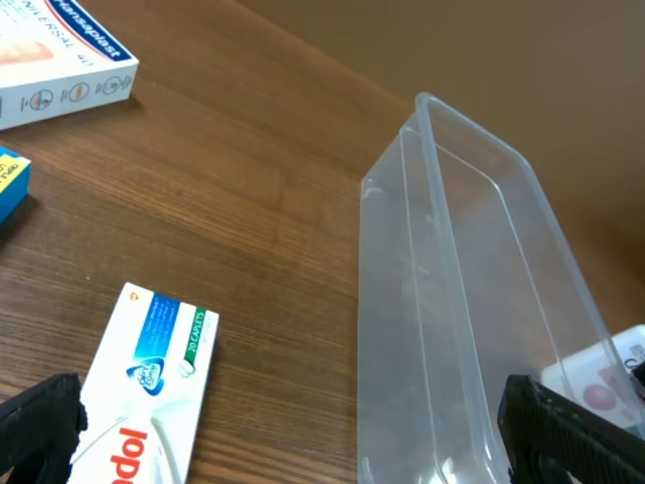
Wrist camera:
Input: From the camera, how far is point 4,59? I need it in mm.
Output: Somewhere near 233 millimetres.
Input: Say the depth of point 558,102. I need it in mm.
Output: Roughly 624 millimetres.
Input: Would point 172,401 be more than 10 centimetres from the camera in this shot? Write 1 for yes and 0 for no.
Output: 1
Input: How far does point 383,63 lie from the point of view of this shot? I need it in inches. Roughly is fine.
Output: The depth is 23 inches.
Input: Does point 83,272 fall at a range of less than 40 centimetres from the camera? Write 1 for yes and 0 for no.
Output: 1
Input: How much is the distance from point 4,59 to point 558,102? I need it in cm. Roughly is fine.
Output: About 65 centimetres.
